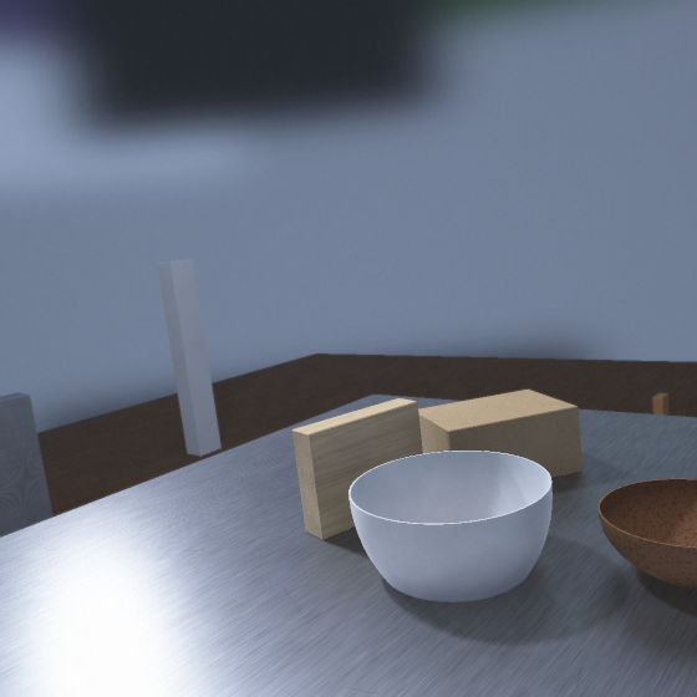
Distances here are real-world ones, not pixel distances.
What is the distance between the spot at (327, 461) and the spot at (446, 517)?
Approx. 3.9 in
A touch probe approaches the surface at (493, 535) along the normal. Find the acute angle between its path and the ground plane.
Approx. 5°
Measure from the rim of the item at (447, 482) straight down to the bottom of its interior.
Approx. 2.0 in
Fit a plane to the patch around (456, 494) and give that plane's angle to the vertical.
Approx. 18°
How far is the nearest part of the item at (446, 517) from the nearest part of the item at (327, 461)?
Approx. 1.4 in
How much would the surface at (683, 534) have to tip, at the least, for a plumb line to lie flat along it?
Approx. 53°
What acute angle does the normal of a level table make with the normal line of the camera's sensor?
Approx. 81°
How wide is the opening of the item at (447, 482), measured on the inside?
Approx. 5.1 in
